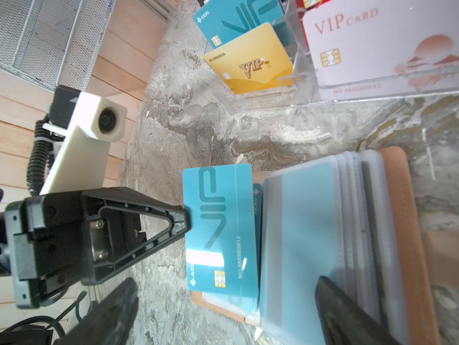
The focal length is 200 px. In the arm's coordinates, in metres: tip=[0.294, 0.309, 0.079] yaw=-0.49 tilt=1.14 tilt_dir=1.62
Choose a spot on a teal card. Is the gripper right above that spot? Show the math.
Teal card: at (219, 227)
Spot straight below the gripper: (276, 283)
Offset right in the picture ≈ -0.029 m
Offset up in the picture ≈ 0.033 m
Picture right, in the arm's axes = (cos(yaw), sin(yaw)) = (cos(-0.49), sin(-0.49)) = (0.882, -0.471)
Picture up, in the arm's axes = (-sin(yaw), cos(yaw)) = (0.471, 0.882)
Move = offset right × picture right + offset up × picture up = -0.029 × (0.882, -0.471) + 0.033 × (0.471, 0.882) = (-0.010, 0.043) m
Target = tip + move = (0.294, 0.309) + (-0.010, 0.043) = (0.284, 0.352) m
Distance to move = √((-0.010)² + 0.043²) = 0.044 m
Lined up (within 0.02 m)? 0.044 ≥ 0.02, so no
